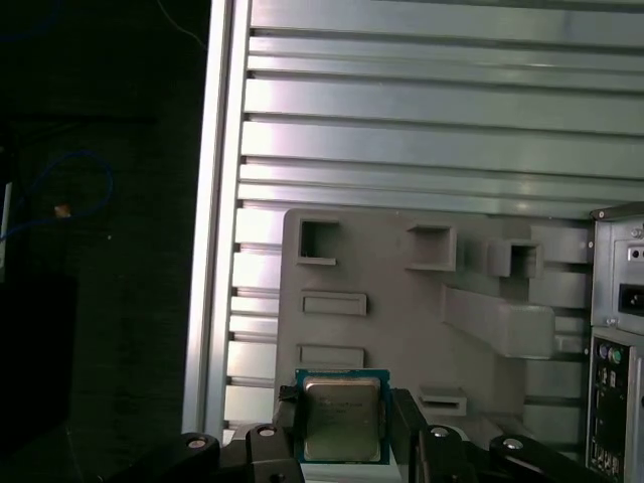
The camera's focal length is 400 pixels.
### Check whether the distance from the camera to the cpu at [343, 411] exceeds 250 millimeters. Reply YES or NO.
NO.

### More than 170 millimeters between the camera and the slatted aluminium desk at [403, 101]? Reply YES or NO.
YES.

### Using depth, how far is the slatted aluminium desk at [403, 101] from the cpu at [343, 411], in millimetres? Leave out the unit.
293

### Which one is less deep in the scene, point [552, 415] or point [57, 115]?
point [552, 415]

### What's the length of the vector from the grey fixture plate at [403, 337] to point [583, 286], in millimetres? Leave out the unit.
168

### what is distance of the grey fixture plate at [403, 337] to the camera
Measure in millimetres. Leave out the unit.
346

